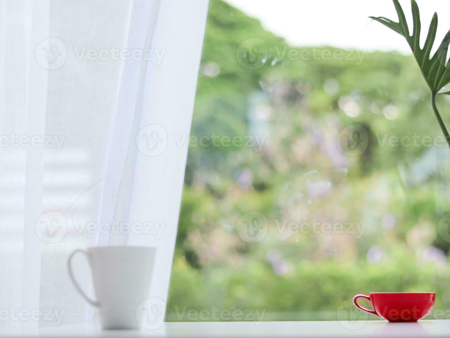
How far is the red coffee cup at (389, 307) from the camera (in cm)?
235.2
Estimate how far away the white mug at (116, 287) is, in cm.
222.2
